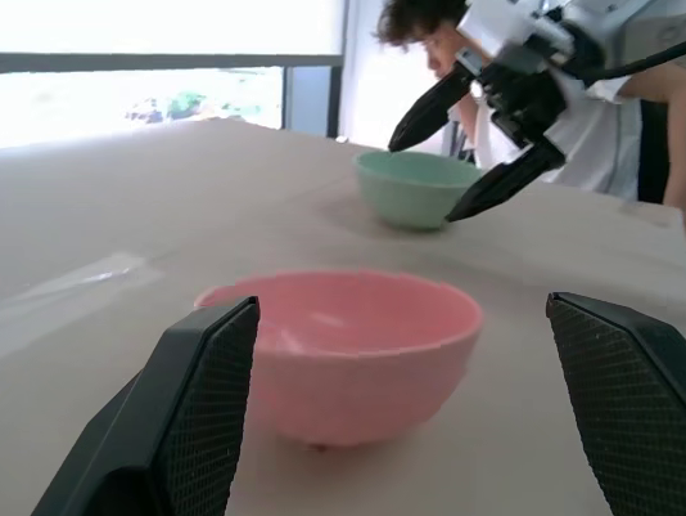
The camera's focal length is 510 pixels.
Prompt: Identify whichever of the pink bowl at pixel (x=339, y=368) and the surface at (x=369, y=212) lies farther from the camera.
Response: It's the surface at (x=369, y=212).

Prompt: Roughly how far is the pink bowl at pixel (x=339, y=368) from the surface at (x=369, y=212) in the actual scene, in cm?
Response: roughly 37.2 centimetres

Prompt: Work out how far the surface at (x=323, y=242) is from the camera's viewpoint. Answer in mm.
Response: Around 463 millimetres.

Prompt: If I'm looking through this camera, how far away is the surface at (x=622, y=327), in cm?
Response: Around 7.5 centimetres.

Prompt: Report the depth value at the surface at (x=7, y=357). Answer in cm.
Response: Maybe 28.8 centimetres.

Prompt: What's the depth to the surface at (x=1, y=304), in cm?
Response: It's roughly 33.9 centimetres from the lens.

